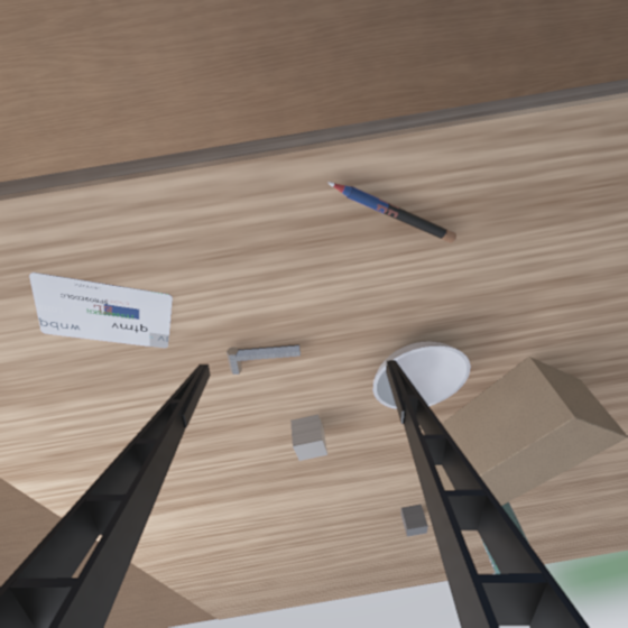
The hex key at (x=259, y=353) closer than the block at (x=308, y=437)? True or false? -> True
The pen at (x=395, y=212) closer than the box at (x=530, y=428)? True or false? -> True
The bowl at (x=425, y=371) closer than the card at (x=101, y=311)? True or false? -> False
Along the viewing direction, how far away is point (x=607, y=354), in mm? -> 361 millimeters
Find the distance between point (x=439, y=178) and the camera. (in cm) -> 22 centimeters
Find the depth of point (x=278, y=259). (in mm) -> 247 millimeters
